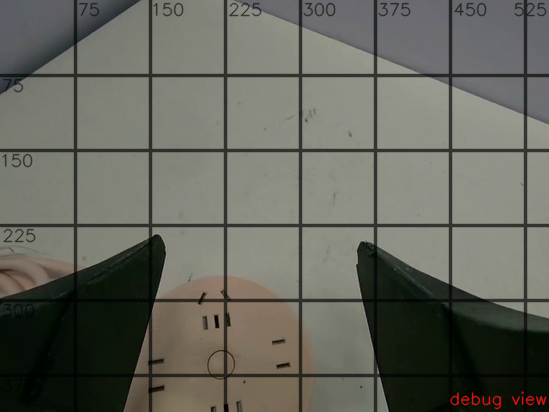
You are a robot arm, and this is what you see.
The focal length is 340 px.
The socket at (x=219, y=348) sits 7.0 cm from the gripper's fingertips.
